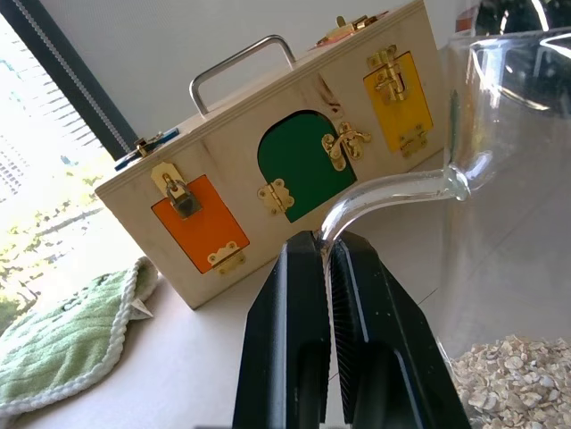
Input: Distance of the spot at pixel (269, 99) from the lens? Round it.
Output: 26 cm
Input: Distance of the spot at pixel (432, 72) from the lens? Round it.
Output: 30 cm
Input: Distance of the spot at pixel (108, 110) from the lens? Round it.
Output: 59 cm
